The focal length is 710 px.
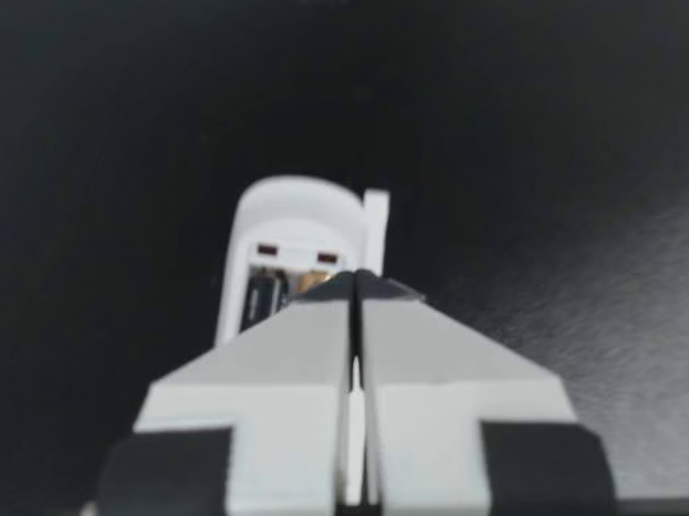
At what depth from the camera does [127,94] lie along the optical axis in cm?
27.0

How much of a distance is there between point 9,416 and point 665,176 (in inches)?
10.10

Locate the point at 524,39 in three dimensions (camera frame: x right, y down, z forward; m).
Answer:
(0.074, -0.090, 0.286)

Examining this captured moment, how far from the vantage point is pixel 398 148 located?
10.66 inches

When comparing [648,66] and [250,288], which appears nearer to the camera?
[250,288]

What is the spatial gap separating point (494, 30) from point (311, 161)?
0.313 feet

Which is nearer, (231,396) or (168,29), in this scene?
(231,396)

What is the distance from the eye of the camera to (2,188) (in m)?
0.258

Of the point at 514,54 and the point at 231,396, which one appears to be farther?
the point at 514,54

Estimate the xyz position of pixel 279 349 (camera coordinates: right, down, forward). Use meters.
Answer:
(-0.007, 0.010, 0.078)

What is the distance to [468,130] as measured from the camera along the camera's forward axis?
0.900 ft

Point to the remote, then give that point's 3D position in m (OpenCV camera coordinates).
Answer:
[289, 219], at (-0.018, -0.013, 0.236)

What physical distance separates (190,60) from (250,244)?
0.288 ft

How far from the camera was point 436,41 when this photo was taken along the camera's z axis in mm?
284

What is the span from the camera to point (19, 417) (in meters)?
0.240

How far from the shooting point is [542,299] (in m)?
0.260

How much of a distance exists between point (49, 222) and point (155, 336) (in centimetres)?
5.7

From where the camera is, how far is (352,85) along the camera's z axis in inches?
10.89
